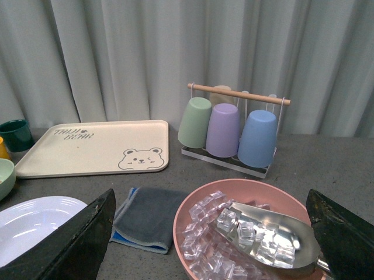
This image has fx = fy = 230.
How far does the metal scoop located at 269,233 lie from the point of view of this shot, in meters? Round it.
approximately 0.31 m
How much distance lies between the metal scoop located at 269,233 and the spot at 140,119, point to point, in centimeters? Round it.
approximately 58 cm
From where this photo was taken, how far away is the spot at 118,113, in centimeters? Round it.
approximately 76 cm
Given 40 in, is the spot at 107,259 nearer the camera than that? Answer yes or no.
yes
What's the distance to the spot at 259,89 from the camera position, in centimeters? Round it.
approximately 72 cm
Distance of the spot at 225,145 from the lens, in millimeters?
approximately 514 mm
